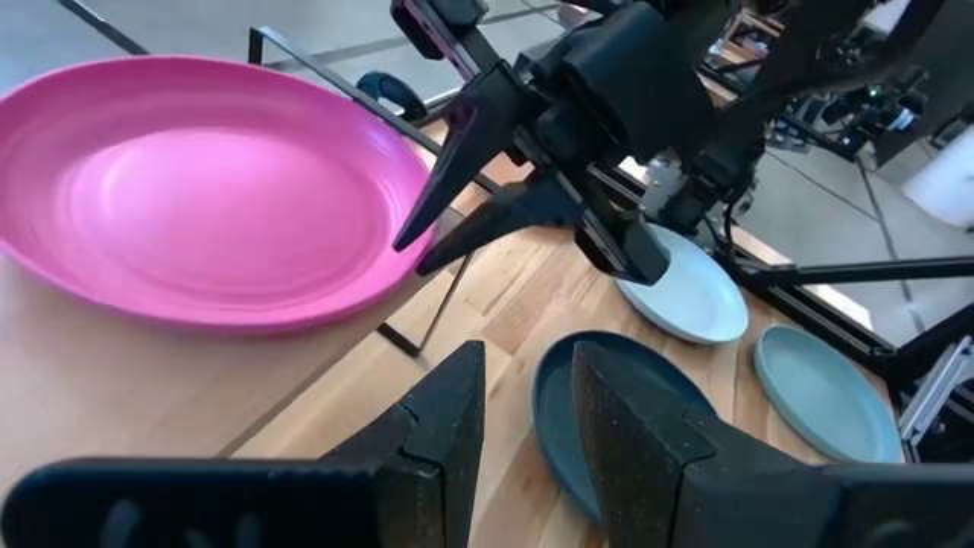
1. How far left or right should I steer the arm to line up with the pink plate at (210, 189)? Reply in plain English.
The sideways correction needed to align the end effector with the pink plate at (210, 189) is 15.5 cm left.
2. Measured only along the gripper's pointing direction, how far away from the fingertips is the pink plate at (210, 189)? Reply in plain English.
Looking down the gripper's axis, the fingertips are behind the pink plate at (210, 189) by 15.6 cm.
